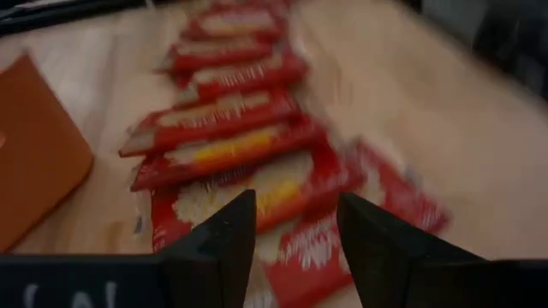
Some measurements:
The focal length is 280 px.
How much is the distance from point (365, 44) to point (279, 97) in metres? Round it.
~0.17 meters
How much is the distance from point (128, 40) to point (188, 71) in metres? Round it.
~0.18 meters
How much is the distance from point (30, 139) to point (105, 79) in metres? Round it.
~0.21 meters
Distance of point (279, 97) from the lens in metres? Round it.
It's about 0.28 meters away.
